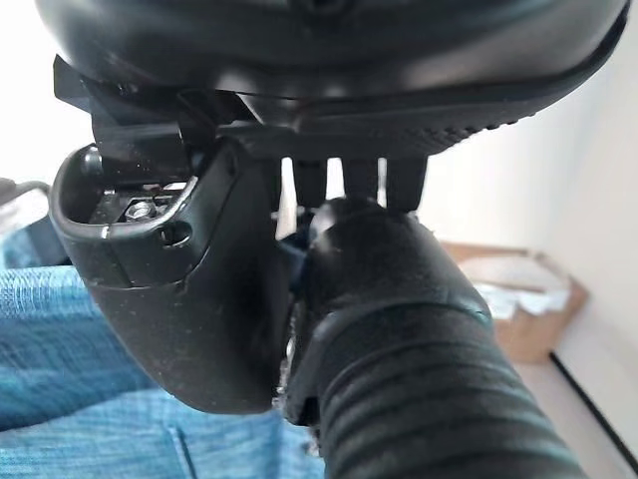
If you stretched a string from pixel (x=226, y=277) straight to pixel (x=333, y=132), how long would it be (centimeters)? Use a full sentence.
The distance from pixel (x=226, y=277) to pixel (x=333, y=132) is 3.9 cm.
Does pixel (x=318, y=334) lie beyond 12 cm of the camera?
no
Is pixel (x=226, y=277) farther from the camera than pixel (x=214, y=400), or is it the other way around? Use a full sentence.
From the camera's viewpoint, the farther of pixel (x=226, y=277) and pixel (x=214, y=400) is pixel (x=214, y=400).
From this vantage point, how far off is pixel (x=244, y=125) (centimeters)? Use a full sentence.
Measured from the camera, pixel (x=244, y=125) is 7.0 cm away.
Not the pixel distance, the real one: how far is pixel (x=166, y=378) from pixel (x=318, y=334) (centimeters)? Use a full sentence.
The 3D distance between pixel (x=166, y=378) and pixel (x=318, y=334) comes to 4.2 cm.
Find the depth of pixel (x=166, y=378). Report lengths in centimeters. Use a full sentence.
In camera coordinates, pixel (x=166, y=378) has a depth of 7.8 cm.
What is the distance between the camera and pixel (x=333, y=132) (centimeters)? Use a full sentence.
In camera coordinates, pixel (x=333, y=132) has a depth of 6.1 cm.
